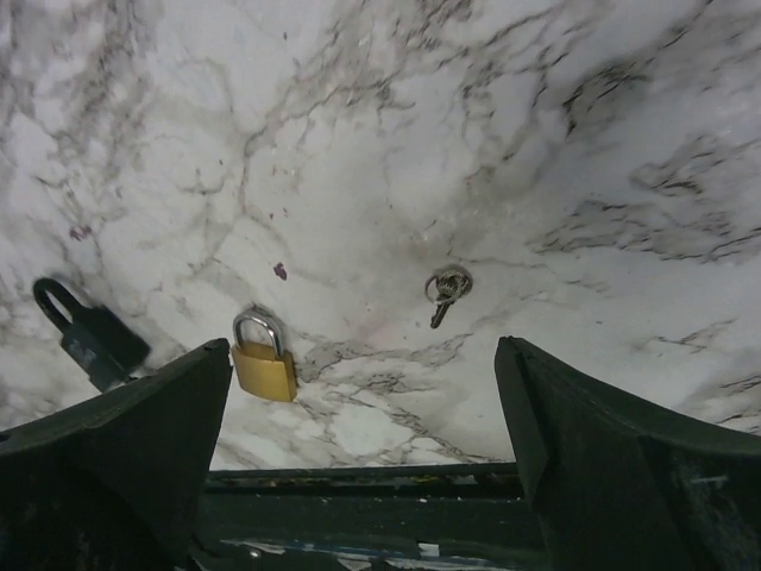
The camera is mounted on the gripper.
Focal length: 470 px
Would pulling the brass padlock @ x=265, y=371 to the left bring it closer to the centre of the photo?

no

To reach the brass padlock @ x=265, y=371 starting at the black padlock @ x=99, y=342, which would be the wrong way to move in the image, left or right?

left

